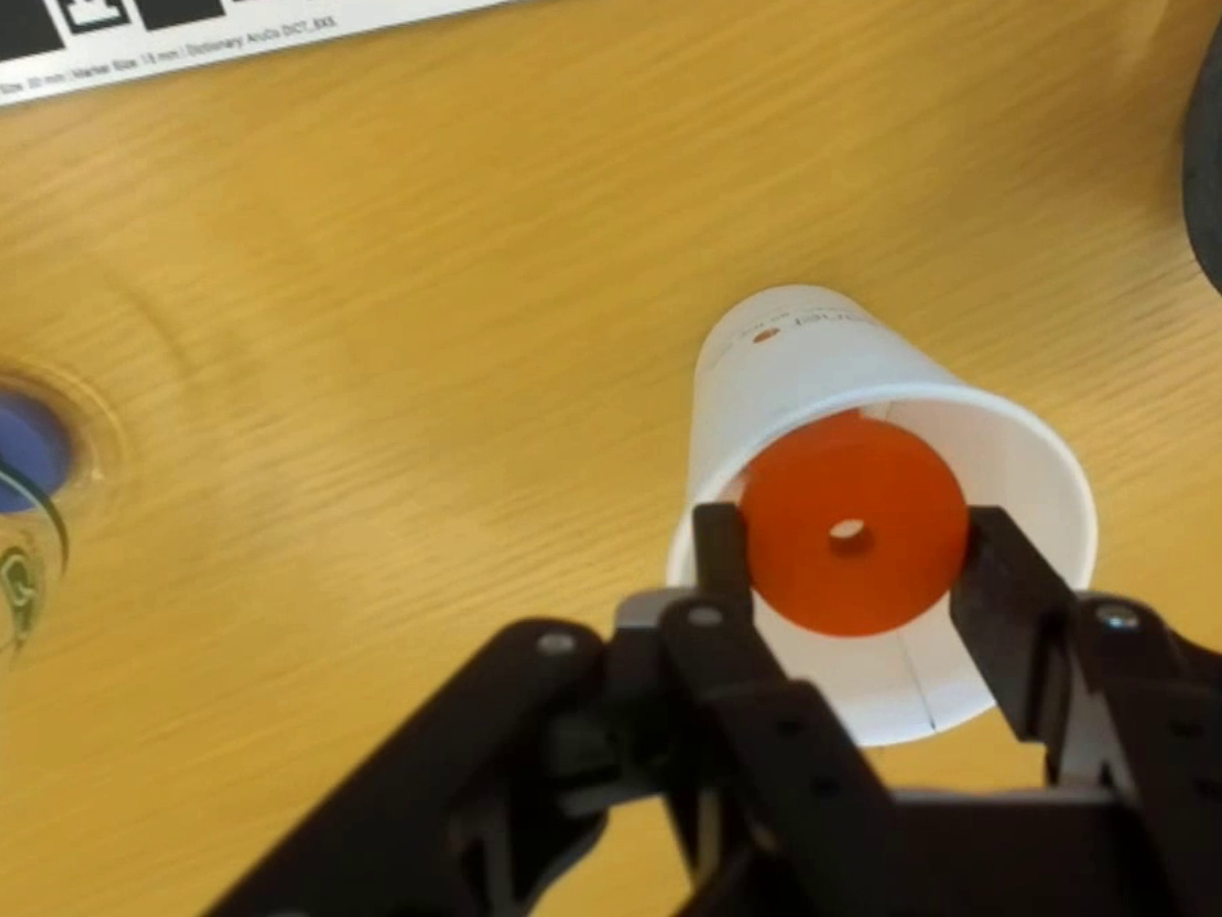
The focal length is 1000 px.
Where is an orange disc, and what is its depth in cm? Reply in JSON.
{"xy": [852, 497], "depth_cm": 16.1}
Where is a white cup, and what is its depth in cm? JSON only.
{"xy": [918, 688], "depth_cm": 22.0}
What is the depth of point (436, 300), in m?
0.284
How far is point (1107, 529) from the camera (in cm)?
33.4
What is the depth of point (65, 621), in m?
0.325
